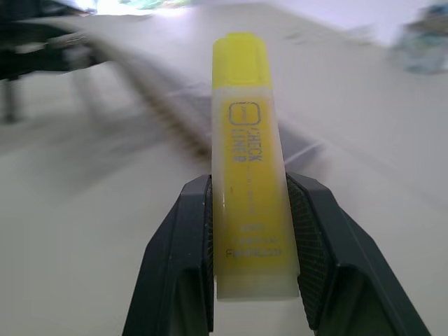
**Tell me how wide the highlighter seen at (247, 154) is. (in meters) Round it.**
I'd say 0.02 meters.

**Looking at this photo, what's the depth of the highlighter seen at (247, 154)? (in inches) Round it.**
Roughly 4 inches.

